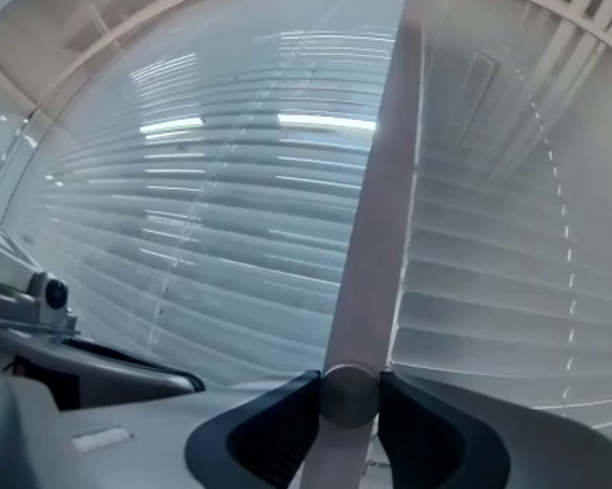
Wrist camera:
How far away does point <479, 319> sit from the point where this was shot, in millimeters?
Answer: About 112mm
closer to camera: the small round grey knob at <349, 395> or point <485, 149>?
Answer: The small round grey knob at <349, 395>
Quick one: depth of point <182, 96>, in millimeters?
Answer: About 318mm
What's the range from the camera to point <413, 324>, in millimeters?
Answer: About 123mm
